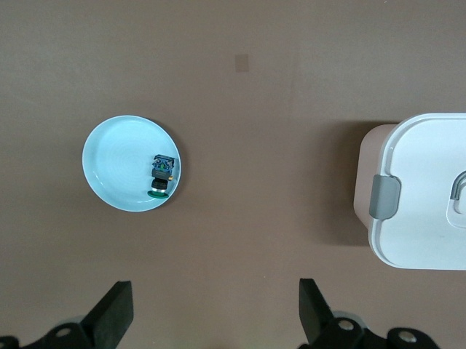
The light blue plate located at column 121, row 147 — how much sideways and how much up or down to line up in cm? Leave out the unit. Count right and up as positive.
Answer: [-21, +9]
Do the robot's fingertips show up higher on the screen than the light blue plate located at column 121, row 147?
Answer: no
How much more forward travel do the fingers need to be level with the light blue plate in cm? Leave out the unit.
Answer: 38
